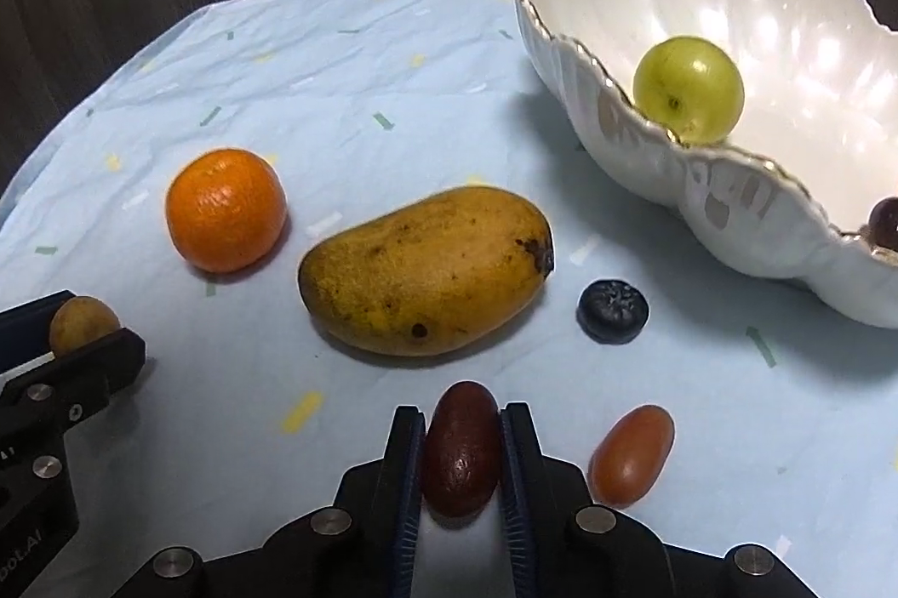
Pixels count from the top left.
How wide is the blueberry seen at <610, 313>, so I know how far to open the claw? 0.9 inches
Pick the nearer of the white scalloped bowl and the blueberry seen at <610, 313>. the blueberry
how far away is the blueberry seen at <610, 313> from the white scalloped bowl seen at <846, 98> 9.4 inches
